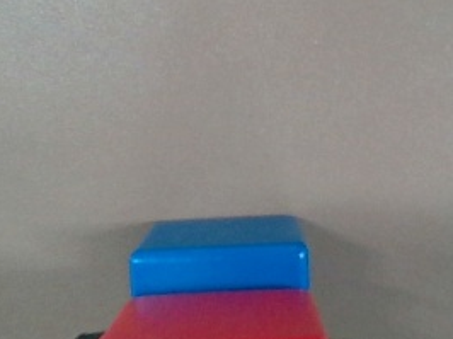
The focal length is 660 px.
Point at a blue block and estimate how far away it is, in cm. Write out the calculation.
Pixel: (206, 252)
Edge pixels: (132, 259), (308, 251)
Apparent span = sqrt((308 - 132)^2 + (259 - 251)^2) = 176 px
Actual span ≈ 4.8 cm
Depth = focal length * actual span / apparent span = 660 * 4.8 / 176 = 18.0 cm
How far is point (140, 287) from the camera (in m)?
0.181
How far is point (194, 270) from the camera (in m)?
0.181
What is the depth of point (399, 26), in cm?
22.5
